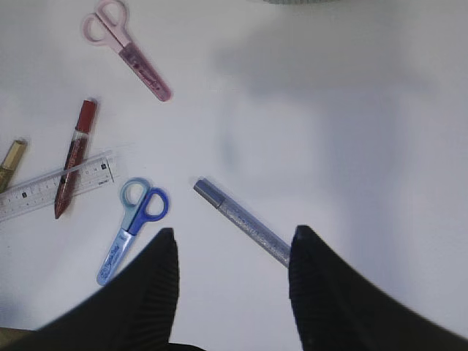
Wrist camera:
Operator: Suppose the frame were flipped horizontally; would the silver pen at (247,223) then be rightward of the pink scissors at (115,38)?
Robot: no
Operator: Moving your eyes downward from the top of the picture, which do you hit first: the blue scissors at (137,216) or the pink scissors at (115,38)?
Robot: the pink scissors
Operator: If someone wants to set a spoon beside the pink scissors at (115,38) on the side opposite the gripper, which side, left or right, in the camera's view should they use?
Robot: left
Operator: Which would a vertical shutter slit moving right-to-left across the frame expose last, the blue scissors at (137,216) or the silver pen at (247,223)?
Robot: the blue scissors
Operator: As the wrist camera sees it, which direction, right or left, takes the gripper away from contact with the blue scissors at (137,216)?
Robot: right
